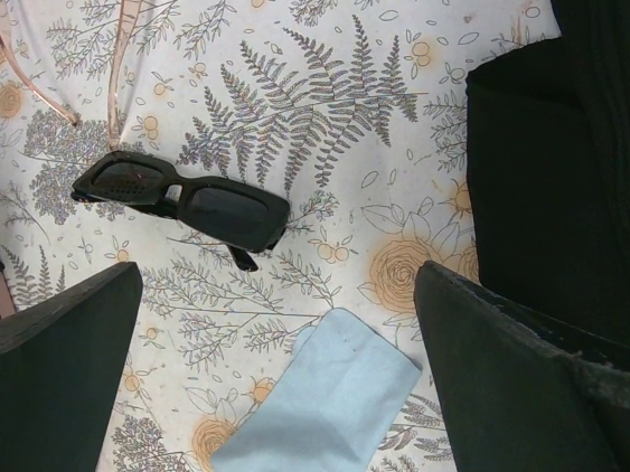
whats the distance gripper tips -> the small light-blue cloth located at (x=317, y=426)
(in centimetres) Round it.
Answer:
The gap is 18 centimeters.
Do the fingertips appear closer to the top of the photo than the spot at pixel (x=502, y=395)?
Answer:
Yes.
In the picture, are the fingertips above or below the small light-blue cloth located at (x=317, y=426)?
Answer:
The fingertips appear above the small light-blue cloth located at (x=317, y=426) in the picture.
